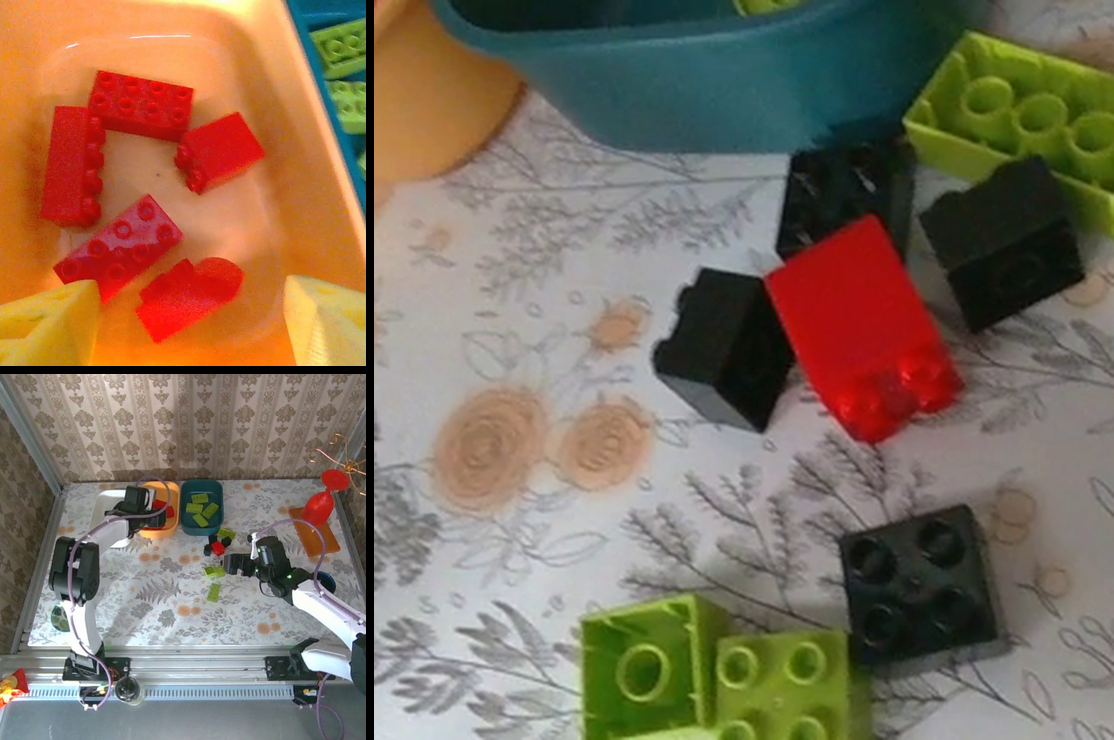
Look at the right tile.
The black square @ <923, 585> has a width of 3.2 cm.
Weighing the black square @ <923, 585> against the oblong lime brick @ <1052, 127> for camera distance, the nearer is the black square.
